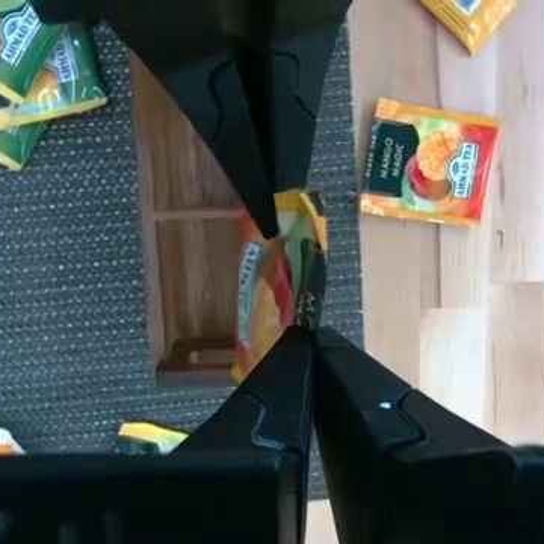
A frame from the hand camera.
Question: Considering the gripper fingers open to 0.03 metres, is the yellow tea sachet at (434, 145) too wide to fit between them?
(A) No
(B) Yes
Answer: B

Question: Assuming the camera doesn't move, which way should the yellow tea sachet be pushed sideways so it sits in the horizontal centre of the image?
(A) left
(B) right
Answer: A

